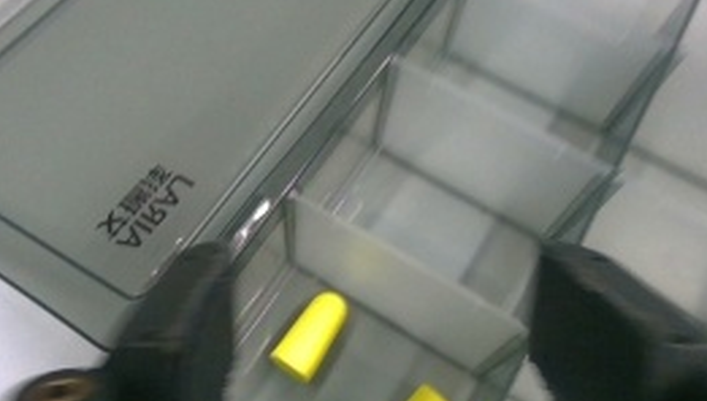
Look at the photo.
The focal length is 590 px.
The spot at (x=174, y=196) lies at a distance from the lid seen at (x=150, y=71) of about six centimetres.
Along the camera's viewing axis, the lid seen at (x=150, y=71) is twenty centimetres out.
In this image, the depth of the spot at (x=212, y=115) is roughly twenty centimetres.
